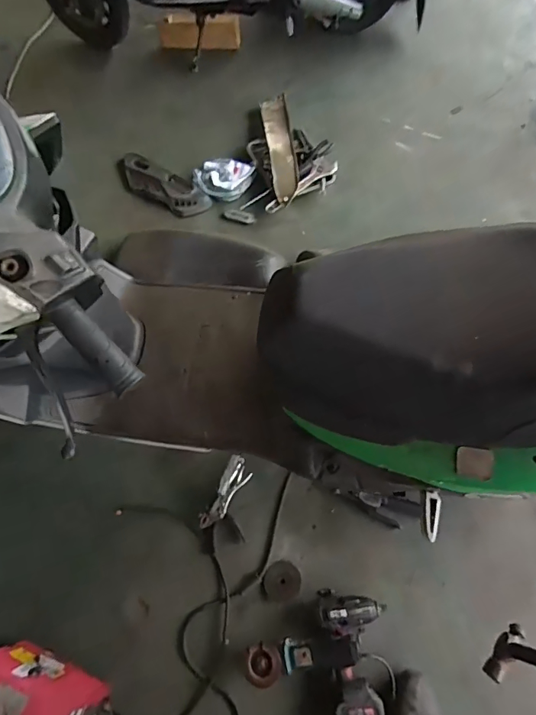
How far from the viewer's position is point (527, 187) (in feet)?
5.339

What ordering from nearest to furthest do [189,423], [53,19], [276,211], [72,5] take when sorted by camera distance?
1. [189,423]
2. [276,211]
3. [72,5]
4. [53,19]

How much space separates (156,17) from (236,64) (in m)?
0.633

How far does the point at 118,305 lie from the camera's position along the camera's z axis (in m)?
1.090

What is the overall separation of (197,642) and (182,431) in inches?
22.02

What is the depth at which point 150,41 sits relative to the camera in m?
2.151

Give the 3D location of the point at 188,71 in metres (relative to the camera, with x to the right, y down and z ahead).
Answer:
(-0.377, -1.365, 2.102)

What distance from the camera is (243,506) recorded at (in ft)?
4.088

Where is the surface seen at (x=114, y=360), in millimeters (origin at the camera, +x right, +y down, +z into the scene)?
(-158, 4, 455)

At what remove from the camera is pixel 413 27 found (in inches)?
86.80

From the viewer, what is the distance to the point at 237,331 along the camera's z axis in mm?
1081

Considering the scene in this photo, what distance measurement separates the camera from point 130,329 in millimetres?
1117

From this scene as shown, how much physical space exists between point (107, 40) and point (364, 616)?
2.547 m

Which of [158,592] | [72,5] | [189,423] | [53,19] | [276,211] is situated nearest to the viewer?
[189,423]

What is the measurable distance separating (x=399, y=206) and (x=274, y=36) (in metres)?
1.020

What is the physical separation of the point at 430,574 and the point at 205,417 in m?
0.724

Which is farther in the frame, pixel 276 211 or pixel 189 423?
pixel 276 211

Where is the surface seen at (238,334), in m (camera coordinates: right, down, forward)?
(-0.072, -0.057, 1.079)

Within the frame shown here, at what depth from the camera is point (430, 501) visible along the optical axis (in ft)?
2.830

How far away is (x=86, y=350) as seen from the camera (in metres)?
0.460

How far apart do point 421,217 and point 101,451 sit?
4.564 feet

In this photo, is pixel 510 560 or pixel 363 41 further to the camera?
pixel 363 41

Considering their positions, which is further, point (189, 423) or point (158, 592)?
point (158, 592)
